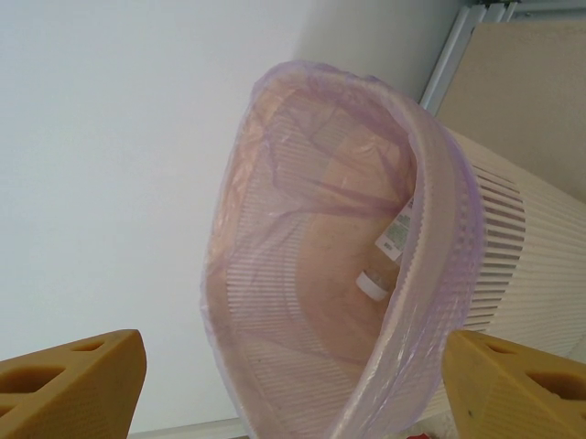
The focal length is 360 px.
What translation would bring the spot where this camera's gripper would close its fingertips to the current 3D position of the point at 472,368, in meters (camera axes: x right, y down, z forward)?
(0.040, 0.000, -0.014)

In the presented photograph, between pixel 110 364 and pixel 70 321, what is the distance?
56.0 cm

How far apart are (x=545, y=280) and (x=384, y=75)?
1.437ft

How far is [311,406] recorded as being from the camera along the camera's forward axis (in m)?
0.277

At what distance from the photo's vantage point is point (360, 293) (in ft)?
1.472

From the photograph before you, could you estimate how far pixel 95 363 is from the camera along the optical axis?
0.242ft

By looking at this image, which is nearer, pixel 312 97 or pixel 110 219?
pixel 312 97

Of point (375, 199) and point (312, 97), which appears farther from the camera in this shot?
point (375, 199)

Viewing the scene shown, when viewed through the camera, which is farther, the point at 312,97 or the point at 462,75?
the point at 462,75

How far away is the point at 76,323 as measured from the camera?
54.5 cm

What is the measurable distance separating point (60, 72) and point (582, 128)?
566 mm

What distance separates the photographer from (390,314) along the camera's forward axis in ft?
0.524

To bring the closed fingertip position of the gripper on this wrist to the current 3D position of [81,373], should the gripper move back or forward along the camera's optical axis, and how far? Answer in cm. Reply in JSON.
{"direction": "back", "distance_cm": 2.4}

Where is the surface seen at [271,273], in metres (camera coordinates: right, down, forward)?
(-0.021, 0.063, 0.402)

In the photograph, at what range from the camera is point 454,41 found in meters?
0.543

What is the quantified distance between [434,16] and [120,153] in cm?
52.0

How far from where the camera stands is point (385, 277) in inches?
17.18

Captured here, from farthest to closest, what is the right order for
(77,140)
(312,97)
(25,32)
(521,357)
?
1. (77,140)
2. (25,32)
3. (312,97)
4. (521,357)

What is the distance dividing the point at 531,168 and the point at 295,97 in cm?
29.1

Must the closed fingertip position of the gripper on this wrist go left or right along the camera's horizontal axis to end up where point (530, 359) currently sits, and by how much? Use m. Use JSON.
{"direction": "right", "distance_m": 0.049}

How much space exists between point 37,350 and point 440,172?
626mm

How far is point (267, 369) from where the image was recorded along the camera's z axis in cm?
30.6

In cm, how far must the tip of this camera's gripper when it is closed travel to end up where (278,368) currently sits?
23.9

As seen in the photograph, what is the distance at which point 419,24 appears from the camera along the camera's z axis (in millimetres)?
567

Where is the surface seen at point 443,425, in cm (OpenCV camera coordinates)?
(19.1, 26.1, 44.6)

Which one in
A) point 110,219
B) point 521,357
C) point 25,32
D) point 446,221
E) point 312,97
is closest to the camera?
point 521,357

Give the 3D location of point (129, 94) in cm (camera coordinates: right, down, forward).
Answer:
(-19.9, -15.2, 44.3)
